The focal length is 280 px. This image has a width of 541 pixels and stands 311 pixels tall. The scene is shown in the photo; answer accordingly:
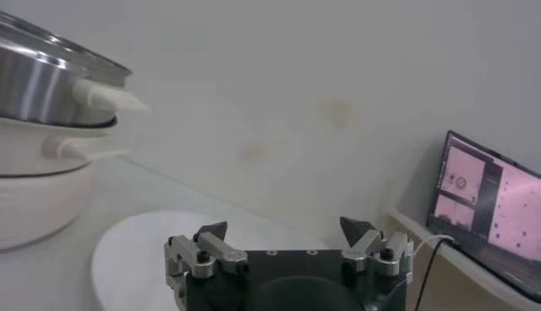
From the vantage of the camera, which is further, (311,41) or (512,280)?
(311,41)

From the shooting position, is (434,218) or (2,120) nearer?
(2,120)

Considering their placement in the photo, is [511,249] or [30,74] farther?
[511,249]

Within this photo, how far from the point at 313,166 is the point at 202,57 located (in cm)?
38.4

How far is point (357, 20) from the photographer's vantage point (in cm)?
67.0

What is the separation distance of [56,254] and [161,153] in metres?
0.38

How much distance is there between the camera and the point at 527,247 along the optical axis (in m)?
0.71

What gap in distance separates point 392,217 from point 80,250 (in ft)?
2.21

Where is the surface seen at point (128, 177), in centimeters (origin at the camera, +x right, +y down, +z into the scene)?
(-30.8, 3.7, 59.4)

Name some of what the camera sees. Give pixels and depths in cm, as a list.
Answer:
- laptop [491, 211]: 70.5 cm
- flat white plate [135, 257]: 35.4 cm

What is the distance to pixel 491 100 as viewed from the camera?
2.438ft

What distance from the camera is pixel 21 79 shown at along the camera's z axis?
0.24 m

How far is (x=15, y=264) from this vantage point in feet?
0.93

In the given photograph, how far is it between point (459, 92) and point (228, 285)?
82.1cm

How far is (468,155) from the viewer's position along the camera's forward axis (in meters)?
0.72

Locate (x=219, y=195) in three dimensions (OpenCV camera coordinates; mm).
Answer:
(-135, 88, 707)

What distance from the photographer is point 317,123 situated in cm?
70.5

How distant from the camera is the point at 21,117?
0.25 metres
